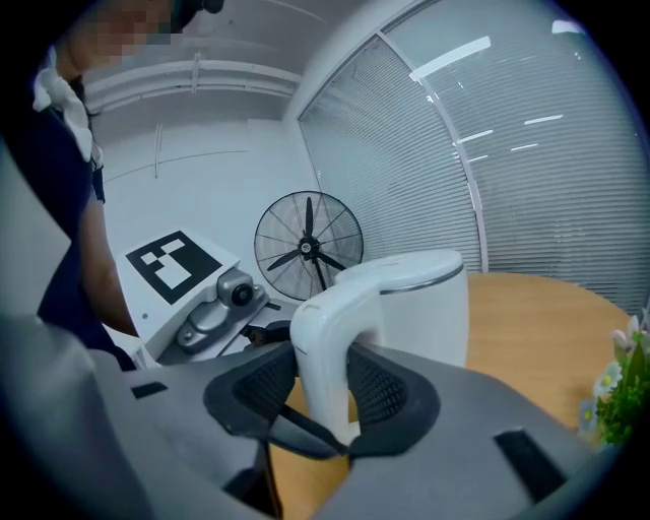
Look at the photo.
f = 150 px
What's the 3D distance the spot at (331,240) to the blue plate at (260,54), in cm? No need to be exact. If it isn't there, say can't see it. can't see it
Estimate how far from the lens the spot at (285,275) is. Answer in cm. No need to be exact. approximately 97 cm
